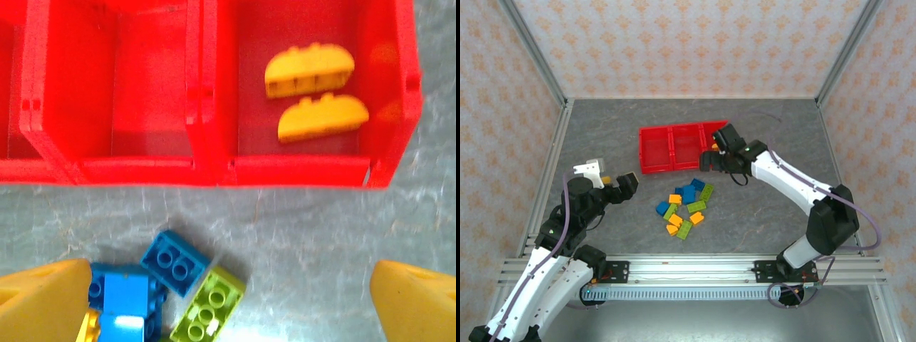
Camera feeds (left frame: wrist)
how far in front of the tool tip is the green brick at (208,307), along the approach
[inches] 3.1 inches.
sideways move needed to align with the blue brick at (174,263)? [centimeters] 4.6 centimeters to the left.
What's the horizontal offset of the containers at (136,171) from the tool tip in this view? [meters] 0.073 meters to the left.
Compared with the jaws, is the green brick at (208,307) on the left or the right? Left.
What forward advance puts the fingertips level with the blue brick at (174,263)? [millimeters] 101 millimeters.
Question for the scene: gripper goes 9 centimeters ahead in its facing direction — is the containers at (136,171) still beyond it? Yes.
